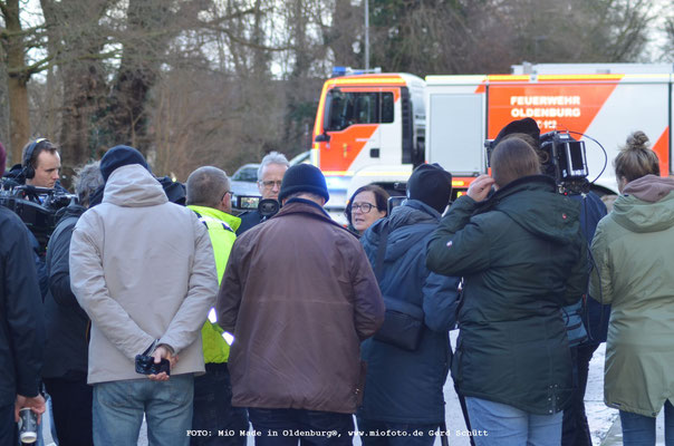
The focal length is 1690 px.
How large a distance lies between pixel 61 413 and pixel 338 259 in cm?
212

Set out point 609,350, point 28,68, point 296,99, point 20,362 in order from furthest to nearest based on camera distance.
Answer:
point 296,99, point 28,68, point 609,350, point 20,362

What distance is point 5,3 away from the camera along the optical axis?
27187 millimetres

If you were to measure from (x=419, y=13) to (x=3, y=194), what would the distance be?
53756 millimetres

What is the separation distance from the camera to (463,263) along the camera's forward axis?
23.6ft

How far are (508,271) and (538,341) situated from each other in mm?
327

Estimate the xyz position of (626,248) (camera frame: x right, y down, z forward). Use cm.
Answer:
(142, 12, 828)

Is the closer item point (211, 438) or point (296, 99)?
point (211, 438)

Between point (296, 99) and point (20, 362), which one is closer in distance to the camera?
point (20, 362)

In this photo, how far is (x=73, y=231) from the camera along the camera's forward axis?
7613mm

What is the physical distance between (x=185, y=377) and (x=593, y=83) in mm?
22787

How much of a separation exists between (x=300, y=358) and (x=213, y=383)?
160 cm

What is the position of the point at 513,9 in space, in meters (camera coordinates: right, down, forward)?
(6.82, -8.24, 65.25)

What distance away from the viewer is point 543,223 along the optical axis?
23.8 feet

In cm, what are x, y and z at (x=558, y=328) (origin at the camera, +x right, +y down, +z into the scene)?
(96, 46, 737)

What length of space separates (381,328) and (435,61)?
2204 inches

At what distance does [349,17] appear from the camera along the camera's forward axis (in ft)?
193

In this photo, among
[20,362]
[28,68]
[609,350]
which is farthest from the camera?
[28,68]

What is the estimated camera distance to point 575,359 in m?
8.84

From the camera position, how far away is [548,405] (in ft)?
23.7

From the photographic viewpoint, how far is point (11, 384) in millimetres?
7004

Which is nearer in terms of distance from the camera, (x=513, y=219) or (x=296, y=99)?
(x=513, y=219)

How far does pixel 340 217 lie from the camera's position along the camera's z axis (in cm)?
3153
